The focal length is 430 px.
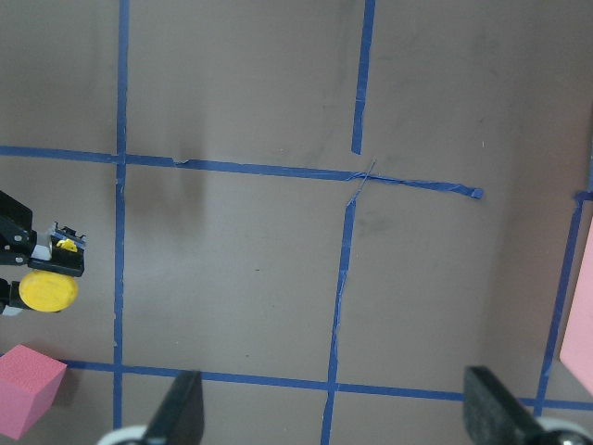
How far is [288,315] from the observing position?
0.47 m

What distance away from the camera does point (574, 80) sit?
425 mm

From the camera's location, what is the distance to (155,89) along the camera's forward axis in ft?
1.43

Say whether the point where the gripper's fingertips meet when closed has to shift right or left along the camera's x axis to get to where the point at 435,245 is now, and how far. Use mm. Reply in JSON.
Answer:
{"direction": "right", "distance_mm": 134}

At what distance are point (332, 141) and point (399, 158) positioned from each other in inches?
2.82

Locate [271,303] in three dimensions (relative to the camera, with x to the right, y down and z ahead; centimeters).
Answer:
(-2.8, 8.7, 47.2)

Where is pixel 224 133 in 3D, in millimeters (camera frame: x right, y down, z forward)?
(-75, -94, 443)

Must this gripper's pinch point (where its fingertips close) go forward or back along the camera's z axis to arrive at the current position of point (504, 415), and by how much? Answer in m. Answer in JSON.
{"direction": "back", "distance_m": 0.044}

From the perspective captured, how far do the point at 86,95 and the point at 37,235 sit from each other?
167 millimetres

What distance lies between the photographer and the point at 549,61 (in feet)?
1.39

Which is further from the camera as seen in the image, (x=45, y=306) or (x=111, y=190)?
(x=111, y=190)

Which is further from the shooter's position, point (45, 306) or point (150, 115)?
point (150, 115)

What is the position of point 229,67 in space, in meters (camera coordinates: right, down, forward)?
(-0.068, -0.157, 0.431)

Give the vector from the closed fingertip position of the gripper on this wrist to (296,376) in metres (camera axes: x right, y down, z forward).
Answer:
(-0.014, 0.114, 0.325)

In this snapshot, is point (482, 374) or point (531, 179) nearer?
point (482, 374)

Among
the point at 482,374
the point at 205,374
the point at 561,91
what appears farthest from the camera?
the point at 205,374

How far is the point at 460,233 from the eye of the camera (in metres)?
0.45

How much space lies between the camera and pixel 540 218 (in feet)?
1.47

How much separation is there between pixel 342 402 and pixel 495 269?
0.738 ft

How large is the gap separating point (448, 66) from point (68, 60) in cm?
38.2

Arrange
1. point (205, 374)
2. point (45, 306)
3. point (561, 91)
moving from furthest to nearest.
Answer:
point (205, 374) > point (561, 91) > point (45, 306)

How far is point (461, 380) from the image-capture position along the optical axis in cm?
48.4

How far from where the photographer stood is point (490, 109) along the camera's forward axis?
0.43m

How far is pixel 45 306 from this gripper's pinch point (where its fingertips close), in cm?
29.2

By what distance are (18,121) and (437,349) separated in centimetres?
50.9

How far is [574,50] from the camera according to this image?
1.380 feet

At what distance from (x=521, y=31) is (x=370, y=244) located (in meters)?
0.26
